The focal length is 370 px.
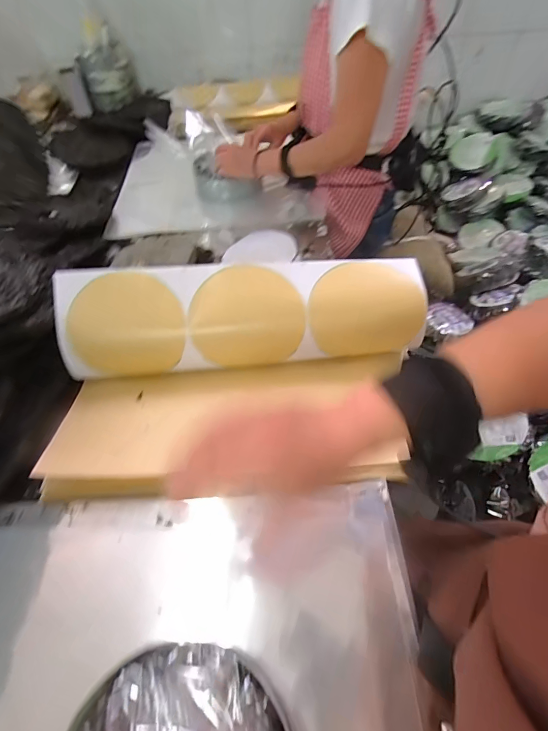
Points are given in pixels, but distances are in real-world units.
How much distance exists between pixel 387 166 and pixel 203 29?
3.674 feet

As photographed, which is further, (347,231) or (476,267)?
(476,267)

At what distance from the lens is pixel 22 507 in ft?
1.416

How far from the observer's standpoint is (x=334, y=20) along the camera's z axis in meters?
0.635

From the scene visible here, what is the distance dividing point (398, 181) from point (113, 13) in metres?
1.366

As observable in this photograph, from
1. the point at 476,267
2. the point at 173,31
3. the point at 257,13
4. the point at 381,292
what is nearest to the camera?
the point at 381,292

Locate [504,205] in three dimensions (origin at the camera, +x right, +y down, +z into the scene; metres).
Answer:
(0.862, -0.601, 1.369)

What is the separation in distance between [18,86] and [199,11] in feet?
2.679

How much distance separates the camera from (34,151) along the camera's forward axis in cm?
63.7

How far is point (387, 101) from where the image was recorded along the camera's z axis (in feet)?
2.596

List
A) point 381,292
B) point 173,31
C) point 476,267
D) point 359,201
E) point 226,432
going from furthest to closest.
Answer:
point 173,31 → point 476,267 → point 359,201 → point 381,292 → point 226,432

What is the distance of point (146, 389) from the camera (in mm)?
518

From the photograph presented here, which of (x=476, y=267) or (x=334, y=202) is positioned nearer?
(x=334, y=202)

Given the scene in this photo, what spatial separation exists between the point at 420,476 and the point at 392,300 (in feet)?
0.917

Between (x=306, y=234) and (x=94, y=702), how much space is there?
2.596 feet

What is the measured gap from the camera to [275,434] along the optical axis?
11.02 inches

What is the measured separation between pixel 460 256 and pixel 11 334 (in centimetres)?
128.1

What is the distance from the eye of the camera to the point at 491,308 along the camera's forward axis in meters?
0.946

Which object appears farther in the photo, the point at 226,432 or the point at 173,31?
the point at 173,31

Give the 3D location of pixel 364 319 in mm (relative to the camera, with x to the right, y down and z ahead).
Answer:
(128, -65, 516)

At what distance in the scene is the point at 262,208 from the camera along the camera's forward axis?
909 millimetres

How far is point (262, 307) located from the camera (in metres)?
0.516

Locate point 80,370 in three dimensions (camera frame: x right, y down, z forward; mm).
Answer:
(-274, 8, 516)
